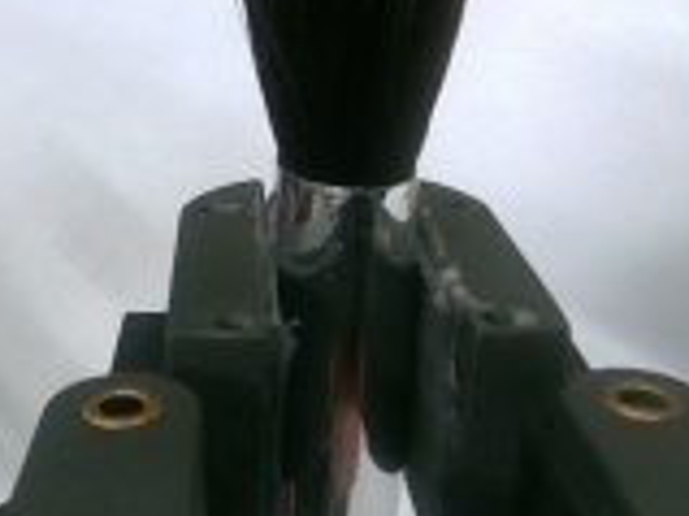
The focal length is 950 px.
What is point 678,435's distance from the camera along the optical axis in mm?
72

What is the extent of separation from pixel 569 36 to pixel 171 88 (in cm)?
13.9

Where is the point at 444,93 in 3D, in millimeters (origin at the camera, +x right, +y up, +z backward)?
(29, 49, -288)

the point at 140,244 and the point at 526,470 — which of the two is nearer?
the point at 526,470

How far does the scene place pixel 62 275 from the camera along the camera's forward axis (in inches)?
11.79

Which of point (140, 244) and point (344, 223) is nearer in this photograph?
point (344, 223)

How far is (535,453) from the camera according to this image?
80 mm

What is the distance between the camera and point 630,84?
0.264m

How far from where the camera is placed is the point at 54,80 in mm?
369

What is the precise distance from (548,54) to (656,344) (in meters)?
0.104

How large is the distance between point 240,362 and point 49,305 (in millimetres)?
235

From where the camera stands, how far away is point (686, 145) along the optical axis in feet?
0.805

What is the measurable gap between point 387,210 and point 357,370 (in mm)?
16

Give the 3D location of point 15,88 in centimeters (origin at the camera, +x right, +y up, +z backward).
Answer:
(-13.4, 6.9, -37.5)

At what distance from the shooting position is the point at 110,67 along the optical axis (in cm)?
36.0

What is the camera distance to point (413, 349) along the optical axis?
0.092m

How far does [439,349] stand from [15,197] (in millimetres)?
280

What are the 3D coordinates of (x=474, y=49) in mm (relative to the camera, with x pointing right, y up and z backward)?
(39, 63, -295)

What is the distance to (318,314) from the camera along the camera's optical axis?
90 mm
